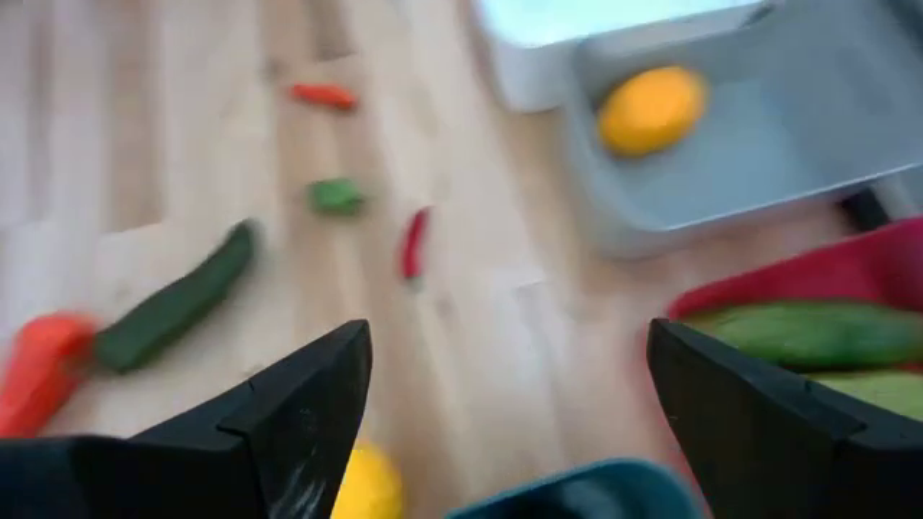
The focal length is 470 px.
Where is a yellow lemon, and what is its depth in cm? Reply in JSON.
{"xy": [652, 110], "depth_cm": 31.8}
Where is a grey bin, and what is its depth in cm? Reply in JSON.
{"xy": [809, 129], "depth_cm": 34.6}
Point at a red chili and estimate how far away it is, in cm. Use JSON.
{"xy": [319, 94], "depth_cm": 37.4}
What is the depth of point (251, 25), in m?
0.41
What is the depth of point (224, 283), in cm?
30.6
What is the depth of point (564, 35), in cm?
29.8
